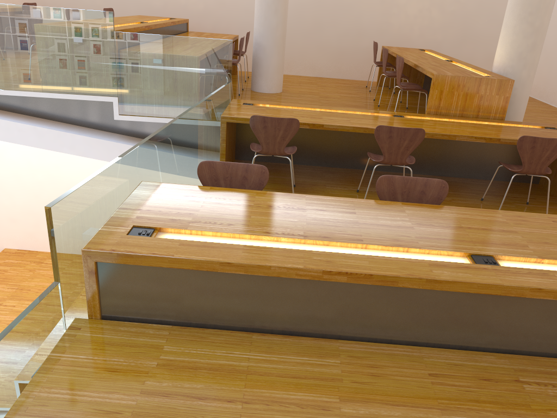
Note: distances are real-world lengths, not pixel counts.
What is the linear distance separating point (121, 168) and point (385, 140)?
2.16 m

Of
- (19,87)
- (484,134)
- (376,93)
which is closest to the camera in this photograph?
(484,134)

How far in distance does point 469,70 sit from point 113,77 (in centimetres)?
361

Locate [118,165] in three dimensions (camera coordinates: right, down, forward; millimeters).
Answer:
(-760, -208, 2288)

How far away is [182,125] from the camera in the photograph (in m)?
3.23

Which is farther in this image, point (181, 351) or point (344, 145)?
point (344, 145)

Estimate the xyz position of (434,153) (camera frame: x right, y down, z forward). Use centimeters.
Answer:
(155, -55, 480)

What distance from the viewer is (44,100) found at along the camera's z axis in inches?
192

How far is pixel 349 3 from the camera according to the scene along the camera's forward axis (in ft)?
25.2

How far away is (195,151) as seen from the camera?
3.61 m

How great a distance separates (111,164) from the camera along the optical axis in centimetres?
222

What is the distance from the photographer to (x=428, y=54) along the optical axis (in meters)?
6.55

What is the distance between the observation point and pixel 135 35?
4.45m

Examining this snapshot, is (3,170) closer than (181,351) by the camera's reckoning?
No

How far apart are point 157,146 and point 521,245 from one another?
77.3 inches

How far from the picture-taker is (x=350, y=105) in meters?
6.01

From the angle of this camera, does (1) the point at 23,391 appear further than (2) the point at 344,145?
No

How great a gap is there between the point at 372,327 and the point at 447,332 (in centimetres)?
30

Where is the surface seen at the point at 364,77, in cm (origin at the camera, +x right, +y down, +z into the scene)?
(144, -222, 813)

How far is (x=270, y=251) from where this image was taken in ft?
6.26

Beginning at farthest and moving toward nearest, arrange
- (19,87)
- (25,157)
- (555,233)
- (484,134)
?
1. (25,157)
2. (19,87)
3. (484,134)
4. (555,233)

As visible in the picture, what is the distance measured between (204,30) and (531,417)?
24.9 ft

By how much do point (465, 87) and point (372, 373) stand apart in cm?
362
